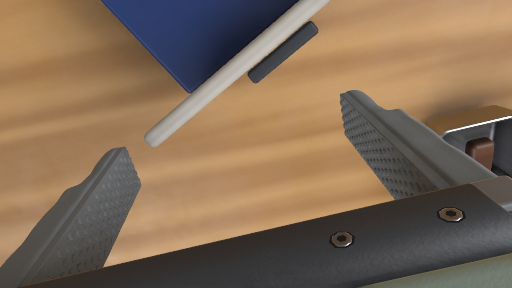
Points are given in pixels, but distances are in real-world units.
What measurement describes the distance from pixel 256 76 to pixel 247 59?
49mm

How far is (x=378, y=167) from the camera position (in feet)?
0.464

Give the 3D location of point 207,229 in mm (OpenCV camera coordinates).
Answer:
(-53, 93, 389)

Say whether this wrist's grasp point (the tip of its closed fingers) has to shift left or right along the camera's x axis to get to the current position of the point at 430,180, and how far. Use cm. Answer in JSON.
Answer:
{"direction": "right", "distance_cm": 5.7}

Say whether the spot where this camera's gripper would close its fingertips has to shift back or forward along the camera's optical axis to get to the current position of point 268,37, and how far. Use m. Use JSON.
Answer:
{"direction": "back", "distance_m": 0.040}

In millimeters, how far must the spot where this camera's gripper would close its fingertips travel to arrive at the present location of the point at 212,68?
100

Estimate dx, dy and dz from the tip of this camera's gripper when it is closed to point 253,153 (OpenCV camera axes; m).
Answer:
(0.007, 0.011, 0.171)

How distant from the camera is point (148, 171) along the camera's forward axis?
358mm

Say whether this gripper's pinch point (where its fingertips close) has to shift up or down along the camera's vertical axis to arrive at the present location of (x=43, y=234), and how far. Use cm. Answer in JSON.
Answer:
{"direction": "down", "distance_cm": 3.1}

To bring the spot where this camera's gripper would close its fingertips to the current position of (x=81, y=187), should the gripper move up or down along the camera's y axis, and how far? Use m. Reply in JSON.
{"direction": "down", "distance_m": 0.019}

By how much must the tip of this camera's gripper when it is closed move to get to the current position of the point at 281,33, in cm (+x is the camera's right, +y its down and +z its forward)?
(2.0, -4.3, -4.1)

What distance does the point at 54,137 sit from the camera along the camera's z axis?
33.8 cm

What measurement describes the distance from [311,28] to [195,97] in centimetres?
7.7

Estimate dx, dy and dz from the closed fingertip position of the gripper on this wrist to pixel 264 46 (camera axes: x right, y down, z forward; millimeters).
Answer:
(13, -38, -39)

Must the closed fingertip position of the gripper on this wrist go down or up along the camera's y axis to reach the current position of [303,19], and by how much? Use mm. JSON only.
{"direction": "up", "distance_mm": 48}

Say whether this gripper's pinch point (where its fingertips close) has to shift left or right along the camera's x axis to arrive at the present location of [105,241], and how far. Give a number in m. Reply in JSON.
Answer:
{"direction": "left", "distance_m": 0.049}

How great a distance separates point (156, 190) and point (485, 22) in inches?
13.67

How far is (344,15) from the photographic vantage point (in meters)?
0.310

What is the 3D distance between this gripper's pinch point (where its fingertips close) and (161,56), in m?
0.114

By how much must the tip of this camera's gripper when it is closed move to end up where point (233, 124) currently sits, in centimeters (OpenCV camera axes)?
(-1.2, -1.7, 15.8)
